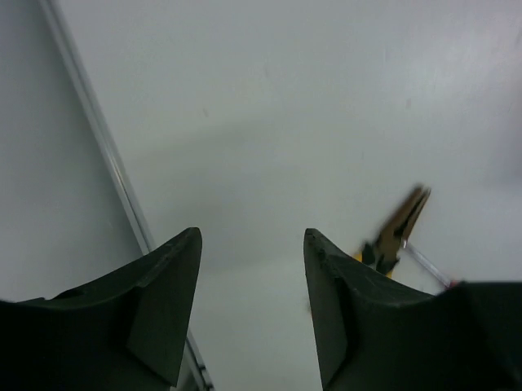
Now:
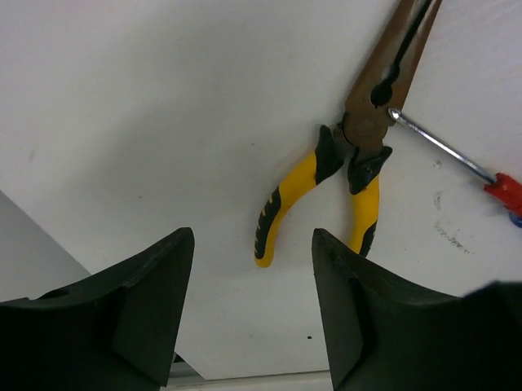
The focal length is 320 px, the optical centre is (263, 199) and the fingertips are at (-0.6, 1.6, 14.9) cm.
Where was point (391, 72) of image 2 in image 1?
[404, 223]
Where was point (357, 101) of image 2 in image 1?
[386, 233]
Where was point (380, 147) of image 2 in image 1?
[395, 256]
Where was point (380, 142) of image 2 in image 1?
[395, 254]
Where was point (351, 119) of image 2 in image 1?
[382, 241]
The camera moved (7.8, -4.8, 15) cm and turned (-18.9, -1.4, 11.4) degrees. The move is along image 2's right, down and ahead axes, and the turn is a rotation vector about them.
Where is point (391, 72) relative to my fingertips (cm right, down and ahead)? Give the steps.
In image 1: (404, 223)
Lens distortion: small
Corrected for the turn = (404, 223) rotated by (18.9, 1.4, -11.4) degrees = (411, 84)
Parallax in x = 411 - 391 = 20 px
Pixels from centre = 411 - 263 = 148 px
Depth = (focal length * move right - pixels from centre * move ahead) / parallax = (320 * 7.8 - 148 * 15) / 20 = (2496 - 2220) / 20 = 276 / 20 = 13.8 cm
Right of the camera ~ 5.6 cm
Down from the camera ~ -5.6 cm
From the fingertips = (right, down, depth) - fingertips = (5.6, -5.6, 13.8) - (-0.6, 1.6, 14.9) = (6.2, -7.2, -1.1) cm
Would the fingertips close on that exact spot? no
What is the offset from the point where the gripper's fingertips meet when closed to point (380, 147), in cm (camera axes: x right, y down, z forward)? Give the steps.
In image 1: (395, 256)
Lens distortion: small
Corrected for the turn = (395, 256) rotated by (18.9, 1.4, -11.4) degrees = (404, 121)
Parallax in y = 121 - 147 = -26 px
Pixels from centre = 121 - 199 = -78 px
Depth = (focal length * move down - pixels from centre * move ahead) / parallax = (320 * (-4.8) - (-78) * 15) / (-26) = (-1536 - (-1170)) / (-26) = -366 / (-26) = 14.1 cm
Right of the camera = (x - centre x) * depth / focal length = (380 - 263) * 14.1 / 320 = 5.2 cm
Down from the camera = (y - centre y) * depth / focal length = (147 - 199) * 14.1 / 320 = -2.3 cm
From the fingertips = (right, down, depth) - fingertips = (5.2, -2.3, 14.1) - (-0.6, 1.6, 14.9) = (5.8, -3.9, -0.8) cm
Would the fingertips close on that exact spot? no
